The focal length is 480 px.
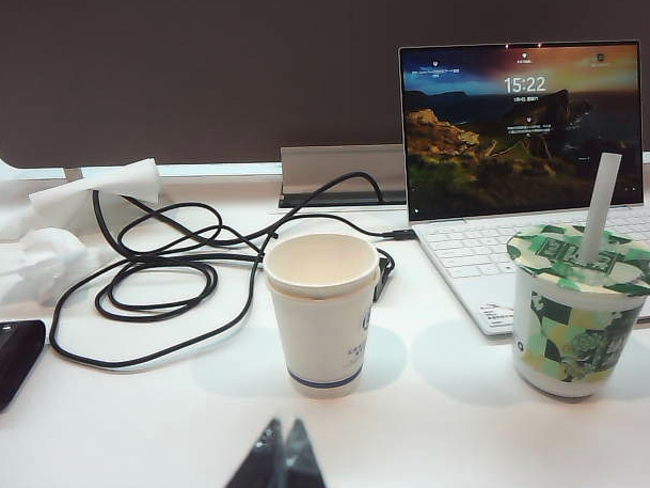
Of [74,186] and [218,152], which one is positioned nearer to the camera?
[74,186]

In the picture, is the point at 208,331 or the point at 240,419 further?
the point at 208,331

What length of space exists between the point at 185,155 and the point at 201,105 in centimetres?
8.0

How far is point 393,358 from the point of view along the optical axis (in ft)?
1.185

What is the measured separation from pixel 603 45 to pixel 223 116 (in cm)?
49.4

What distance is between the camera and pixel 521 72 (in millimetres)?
558

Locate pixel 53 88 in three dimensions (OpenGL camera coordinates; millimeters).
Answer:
(-374, 215, -679)

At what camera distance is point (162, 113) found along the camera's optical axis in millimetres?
697

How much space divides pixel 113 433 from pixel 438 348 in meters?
0.230

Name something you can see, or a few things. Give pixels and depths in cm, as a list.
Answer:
- paper cup [321, 312]: 28.4 cm

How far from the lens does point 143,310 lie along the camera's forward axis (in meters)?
0.424

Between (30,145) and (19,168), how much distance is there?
0.044 meters

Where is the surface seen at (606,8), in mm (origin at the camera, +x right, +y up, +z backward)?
(373, 313, -635)

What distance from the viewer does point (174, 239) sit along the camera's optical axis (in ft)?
1.814

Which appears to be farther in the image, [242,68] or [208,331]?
[242,68]

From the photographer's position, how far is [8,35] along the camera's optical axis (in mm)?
647

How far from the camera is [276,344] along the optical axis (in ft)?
1.246

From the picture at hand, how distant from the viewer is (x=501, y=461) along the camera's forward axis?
0.278 metres
